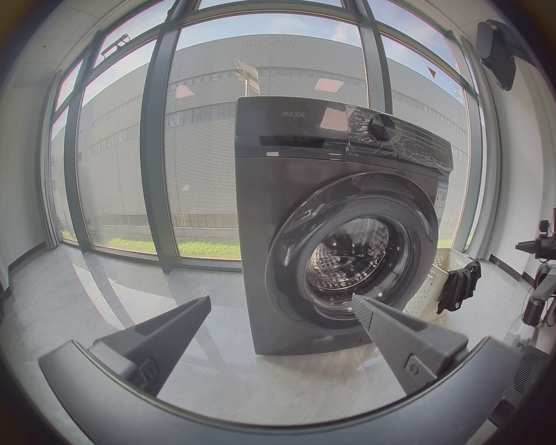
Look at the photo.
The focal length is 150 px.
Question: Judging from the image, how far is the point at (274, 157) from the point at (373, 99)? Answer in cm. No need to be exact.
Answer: approx. 102 cm

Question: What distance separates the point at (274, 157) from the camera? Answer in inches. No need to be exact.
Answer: approx. 11 in

